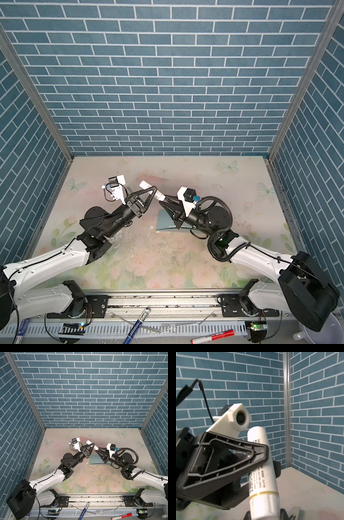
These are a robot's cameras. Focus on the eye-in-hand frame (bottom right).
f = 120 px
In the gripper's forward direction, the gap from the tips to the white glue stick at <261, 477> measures 1.6 cm.
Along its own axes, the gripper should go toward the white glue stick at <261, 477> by 0.1 cm left and 2.4 cm up.
